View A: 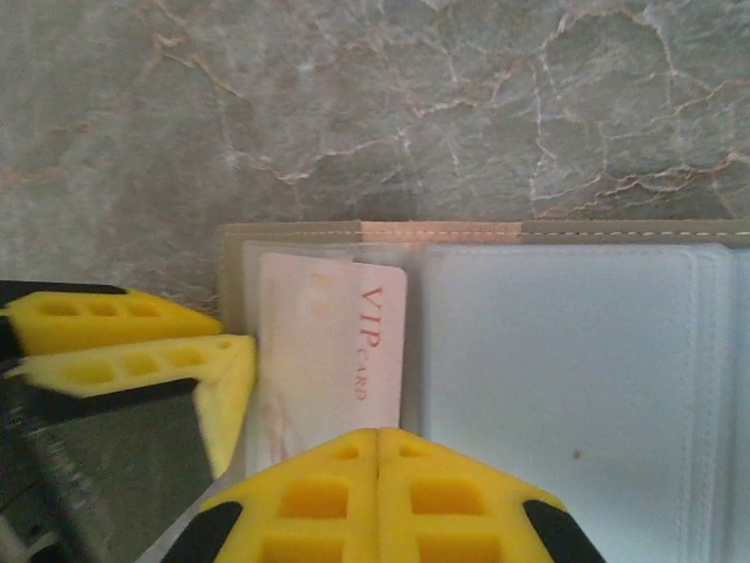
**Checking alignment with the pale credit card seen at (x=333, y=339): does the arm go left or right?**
left

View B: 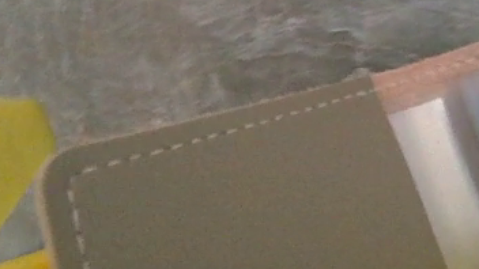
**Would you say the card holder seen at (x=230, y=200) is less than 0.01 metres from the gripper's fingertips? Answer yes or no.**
No

